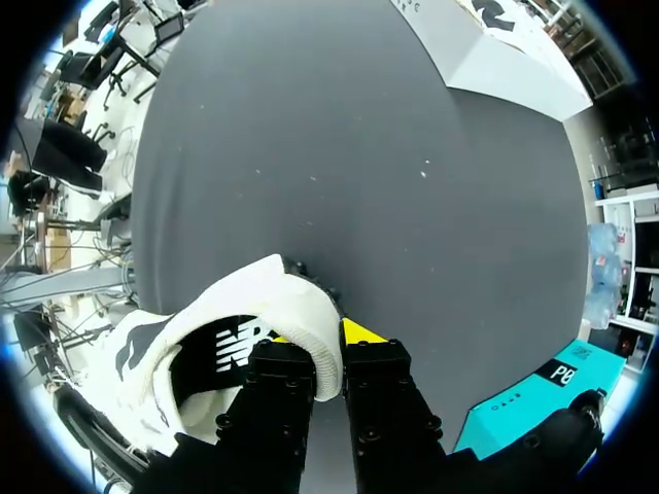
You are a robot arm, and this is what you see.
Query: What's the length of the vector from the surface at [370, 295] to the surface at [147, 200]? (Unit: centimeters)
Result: 27.5 cm.
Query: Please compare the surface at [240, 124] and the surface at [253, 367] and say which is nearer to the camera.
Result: The surface at [253, 367].
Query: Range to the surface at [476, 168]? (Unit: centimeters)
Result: 17.9 cm.
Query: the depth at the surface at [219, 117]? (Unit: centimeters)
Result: 18.9 cm.
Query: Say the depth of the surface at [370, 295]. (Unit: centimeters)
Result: 18.3 cm.
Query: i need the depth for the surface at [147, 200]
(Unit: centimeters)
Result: 19.2 cm.
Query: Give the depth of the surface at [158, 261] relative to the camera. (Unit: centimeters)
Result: 19.1 cm.
